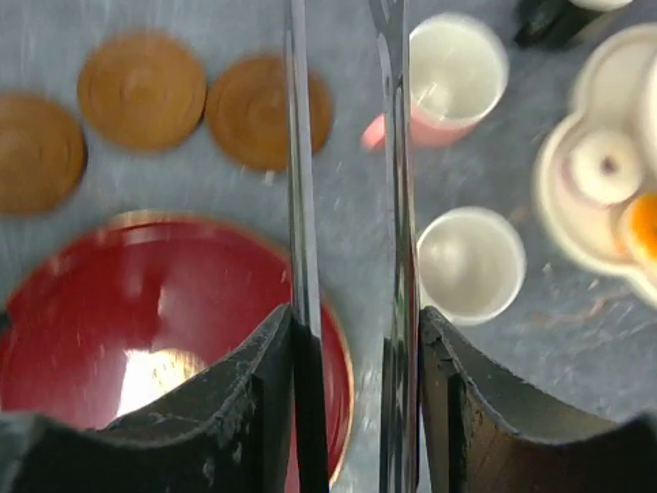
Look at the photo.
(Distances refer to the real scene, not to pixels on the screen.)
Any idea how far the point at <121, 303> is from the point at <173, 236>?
7.1cm
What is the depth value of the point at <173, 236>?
46.8cm
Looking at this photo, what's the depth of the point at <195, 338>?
46.1cm
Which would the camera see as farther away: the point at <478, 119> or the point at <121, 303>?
the point at <121, 303>
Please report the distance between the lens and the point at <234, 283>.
46.6cm
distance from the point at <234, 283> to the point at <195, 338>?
5.7cm
